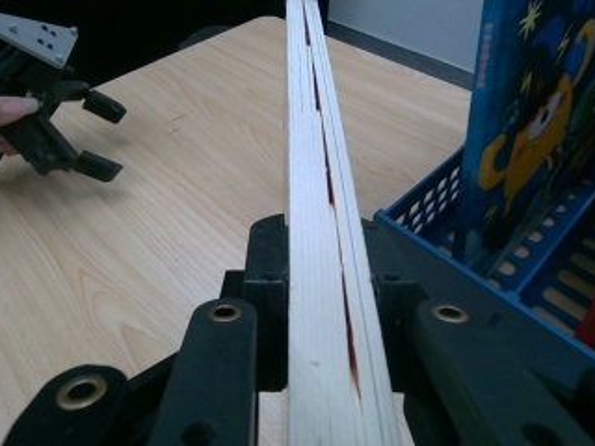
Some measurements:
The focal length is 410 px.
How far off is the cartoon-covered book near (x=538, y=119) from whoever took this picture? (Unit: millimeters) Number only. 245
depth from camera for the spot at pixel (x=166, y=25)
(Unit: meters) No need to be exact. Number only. 1.60
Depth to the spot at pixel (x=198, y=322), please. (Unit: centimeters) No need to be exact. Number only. 7
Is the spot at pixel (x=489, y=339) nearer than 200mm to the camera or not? yes
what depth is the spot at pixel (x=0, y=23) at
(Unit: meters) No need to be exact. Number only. 0.30
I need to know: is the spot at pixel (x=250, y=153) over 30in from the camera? no
